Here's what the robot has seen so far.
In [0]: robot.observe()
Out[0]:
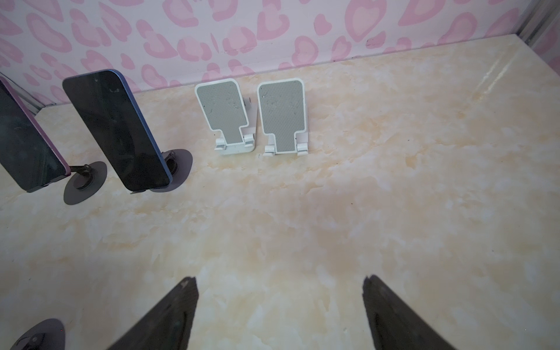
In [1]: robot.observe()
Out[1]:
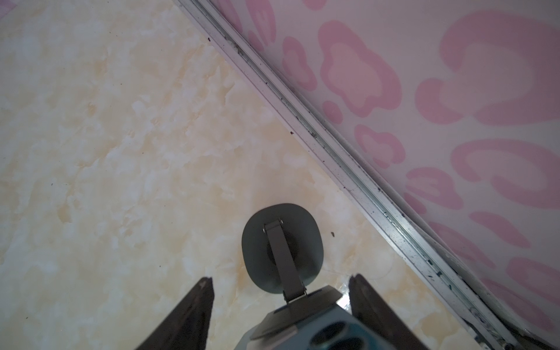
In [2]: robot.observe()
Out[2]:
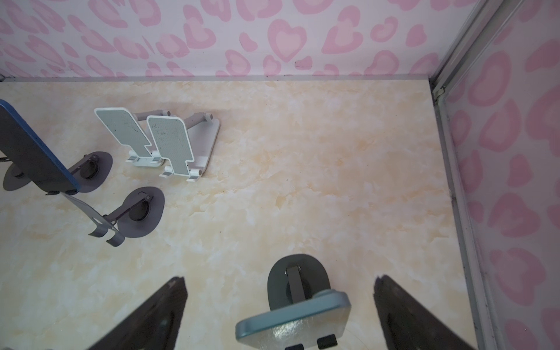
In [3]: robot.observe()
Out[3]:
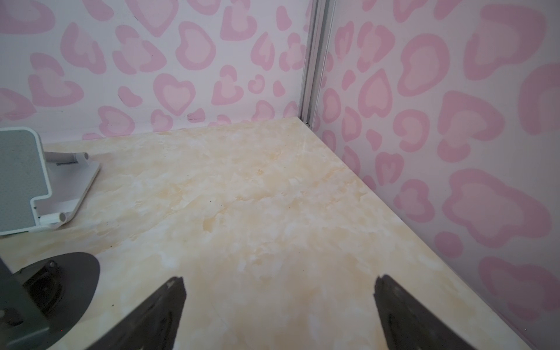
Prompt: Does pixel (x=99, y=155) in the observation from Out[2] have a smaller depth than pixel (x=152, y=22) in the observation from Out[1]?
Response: nope

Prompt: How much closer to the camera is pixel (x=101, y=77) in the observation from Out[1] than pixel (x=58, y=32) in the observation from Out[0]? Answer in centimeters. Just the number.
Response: 18.9

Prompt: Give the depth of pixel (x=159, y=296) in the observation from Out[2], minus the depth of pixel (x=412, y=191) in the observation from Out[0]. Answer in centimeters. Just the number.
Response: -17.3

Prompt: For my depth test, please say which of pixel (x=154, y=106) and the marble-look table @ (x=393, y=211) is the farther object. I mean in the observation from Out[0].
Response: pixel (x=154, y=106)

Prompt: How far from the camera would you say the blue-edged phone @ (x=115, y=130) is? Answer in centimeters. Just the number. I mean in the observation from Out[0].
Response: 24.7

